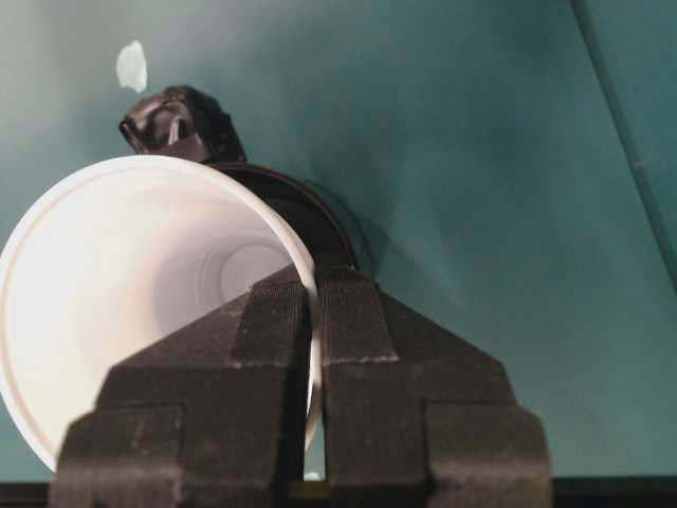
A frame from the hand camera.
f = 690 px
> Need the farther of the point at x=165, y=94 and the point at x=562, y=85 from the camera. Format: JSON
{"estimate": "point at x=562, y=85"}
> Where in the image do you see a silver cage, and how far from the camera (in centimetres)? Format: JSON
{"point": null, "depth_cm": null}
> Report the depth value at the white paper cup at x=136, y=295. Report lengths in centimetres. Format: JSON
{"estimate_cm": 18.3}
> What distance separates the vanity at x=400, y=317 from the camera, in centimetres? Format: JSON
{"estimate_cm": null}
